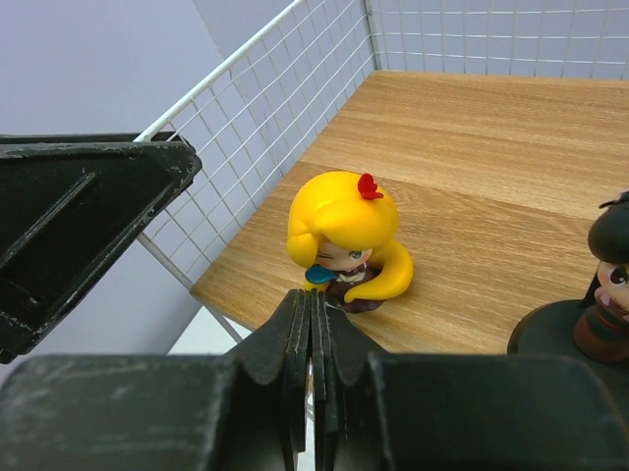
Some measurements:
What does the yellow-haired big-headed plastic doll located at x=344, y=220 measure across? 3.5 centimeters
